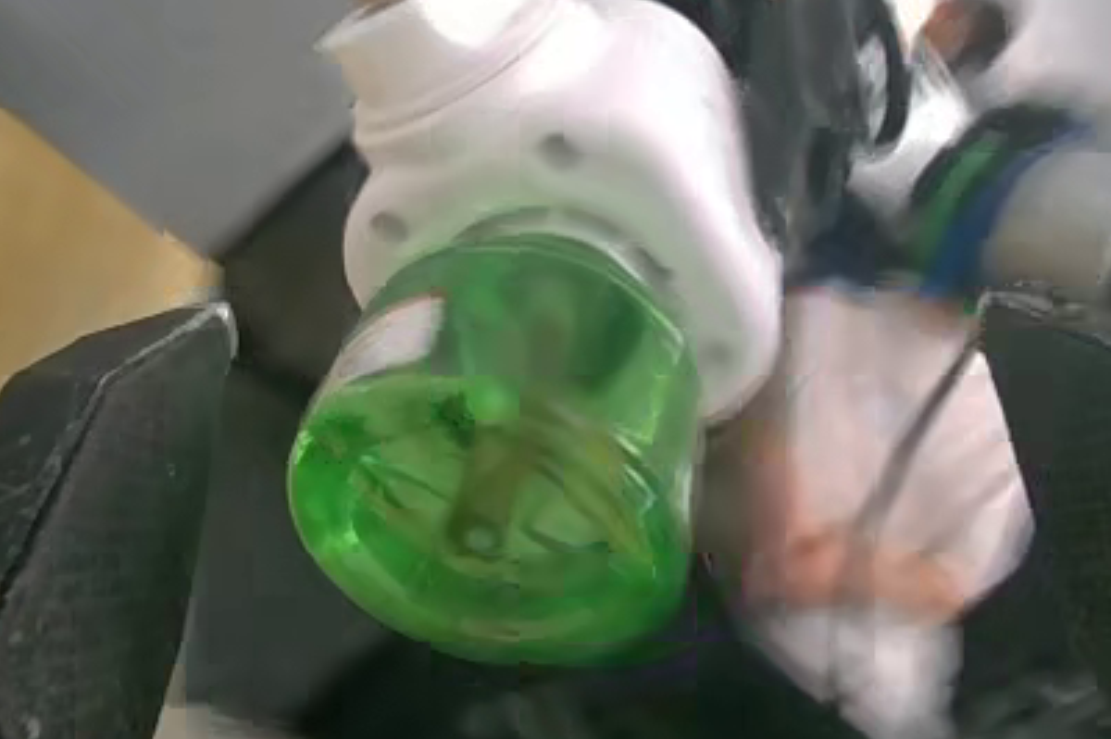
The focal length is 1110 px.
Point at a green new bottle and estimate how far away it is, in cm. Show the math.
Position in the image: (498, 443)
Endpoints: (475, 656), (514, 235)
Size in the image = √((514 - 475)² + (656 - 235)²) = 423 px
Actual size ≈ 4.3 cm
Depth = focal length · actual size / size in the image = 1110 · 4.3 / 423 = 11.3 cm
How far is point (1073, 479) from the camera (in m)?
0.087
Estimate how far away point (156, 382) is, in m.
0.085
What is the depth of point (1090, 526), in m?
0.085
